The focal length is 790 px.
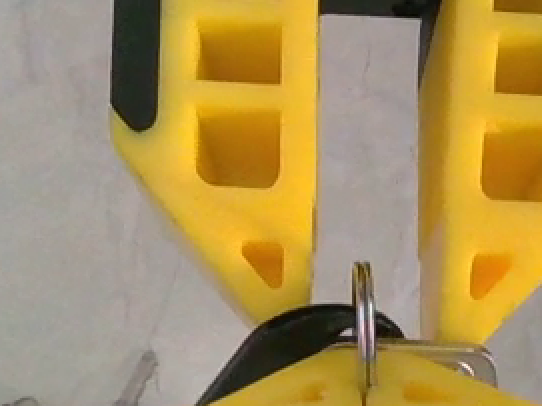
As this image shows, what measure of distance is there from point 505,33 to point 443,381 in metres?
0.042

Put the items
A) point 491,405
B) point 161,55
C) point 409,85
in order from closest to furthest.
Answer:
point 491,405
point 161,55
point 409,85

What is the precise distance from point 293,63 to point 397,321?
31.9 cm

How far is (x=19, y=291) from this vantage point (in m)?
0.445

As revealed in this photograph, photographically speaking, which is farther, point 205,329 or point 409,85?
point 409,85

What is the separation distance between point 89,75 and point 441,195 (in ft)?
1.501

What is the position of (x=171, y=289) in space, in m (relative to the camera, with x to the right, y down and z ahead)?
(-0.051, 0.044, 0.430)

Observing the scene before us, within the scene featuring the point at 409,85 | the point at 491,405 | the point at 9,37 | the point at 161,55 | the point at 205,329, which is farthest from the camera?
the point at 9,37

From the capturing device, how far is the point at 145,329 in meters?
0.420

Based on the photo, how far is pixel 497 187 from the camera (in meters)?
0.107

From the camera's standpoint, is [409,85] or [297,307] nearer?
[297,307]

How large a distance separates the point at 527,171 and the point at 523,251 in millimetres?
14

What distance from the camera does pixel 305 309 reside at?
0.098 m

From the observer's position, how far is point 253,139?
10.2cm

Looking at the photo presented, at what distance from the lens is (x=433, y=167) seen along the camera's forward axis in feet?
0.363

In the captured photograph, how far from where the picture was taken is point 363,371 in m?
0.085

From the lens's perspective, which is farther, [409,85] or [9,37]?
[9,37]

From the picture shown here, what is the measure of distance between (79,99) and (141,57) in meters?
0.435

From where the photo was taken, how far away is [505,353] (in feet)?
1.246

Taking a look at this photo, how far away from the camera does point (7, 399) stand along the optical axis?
1.356ft

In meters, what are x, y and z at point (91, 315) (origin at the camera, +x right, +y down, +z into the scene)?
(-0.092, 0.056, 0.430)

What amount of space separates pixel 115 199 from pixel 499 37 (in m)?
0.393

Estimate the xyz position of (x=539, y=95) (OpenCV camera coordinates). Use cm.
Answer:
(3.7, -1.5, 10.4)
